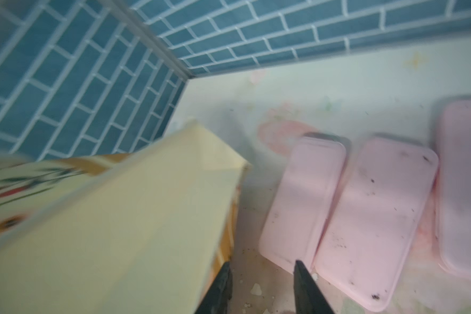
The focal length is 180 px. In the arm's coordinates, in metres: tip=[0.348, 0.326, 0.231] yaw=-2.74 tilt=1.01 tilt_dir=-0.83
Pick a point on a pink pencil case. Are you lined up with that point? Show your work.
Pink pencil case: at (302, 201)
Spot straight below the gripper: (322, 264)
Offset right in the picture ≈ -0.019 m
Offset up in the picture ≈ 0.082 m
Picture right, in the arm's axes = (cos(yaw), sin(yaw)) = (cos(-2.74), sin(-2.74)) = (-0.920, -0.391)
Picture up, in the arm's axes = (-sin(yaw), cos(yaw)) = (0.391, -0.920)
Move = offset right * picture right + offset up * picture up = -0.019 * (-0.920, -0.391) + 0.082 * (0.391, -0.920) = (0.050, -0.068) m
New position = tip + move = (0.348, 0.326) + (0.050, -0.068) = (0.398, 0.258) m
Distance to move = sqrt(0.050^2 + (-0.068)^2) = 0.084 m
Lined up (within 0.02 m)? 0.084 >= 0.02, so no
